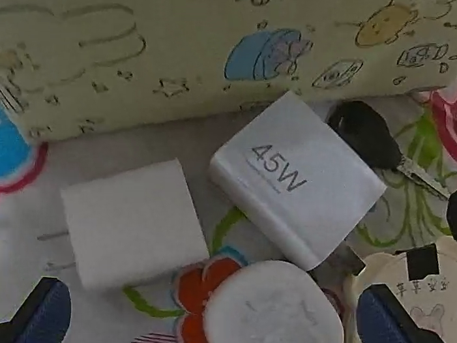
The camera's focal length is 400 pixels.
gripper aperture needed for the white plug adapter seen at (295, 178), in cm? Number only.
5.6
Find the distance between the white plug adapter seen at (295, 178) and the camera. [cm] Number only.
14.4
